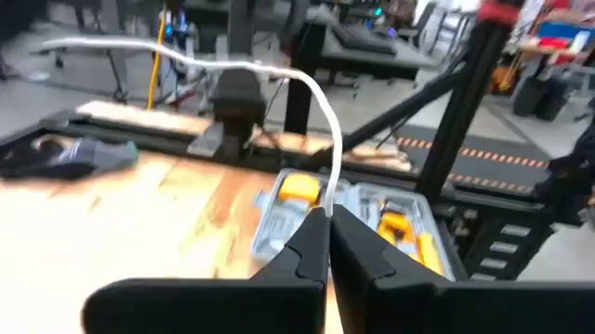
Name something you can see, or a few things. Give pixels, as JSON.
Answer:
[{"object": "cord", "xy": [327, 197]}]

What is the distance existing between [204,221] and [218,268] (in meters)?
0.09

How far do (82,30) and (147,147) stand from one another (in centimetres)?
327.0

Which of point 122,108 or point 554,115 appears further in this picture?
point 554,115

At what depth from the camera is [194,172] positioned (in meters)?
0.54

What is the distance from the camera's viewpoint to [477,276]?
60.7 centimetres

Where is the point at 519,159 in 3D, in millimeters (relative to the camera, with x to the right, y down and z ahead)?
(1837, -92, 2501)

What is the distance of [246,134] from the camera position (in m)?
0.56

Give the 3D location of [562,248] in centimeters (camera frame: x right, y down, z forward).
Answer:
(143.3, 42.7, 162.5)

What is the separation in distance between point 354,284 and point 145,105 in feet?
9.05

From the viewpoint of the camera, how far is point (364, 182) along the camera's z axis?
558 mm

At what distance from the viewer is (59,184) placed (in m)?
0.47

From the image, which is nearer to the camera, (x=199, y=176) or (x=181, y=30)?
(x=199, y=176)

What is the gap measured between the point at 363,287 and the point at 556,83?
14.903 feet

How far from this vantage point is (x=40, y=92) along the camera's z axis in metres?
2.48

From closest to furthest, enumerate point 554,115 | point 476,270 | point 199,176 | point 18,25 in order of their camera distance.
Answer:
1. point 199,176
2. point 476,270
3. point 18,25
4. point 554,115

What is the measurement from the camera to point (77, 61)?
3227mm

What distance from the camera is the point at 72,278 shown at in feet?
1.09
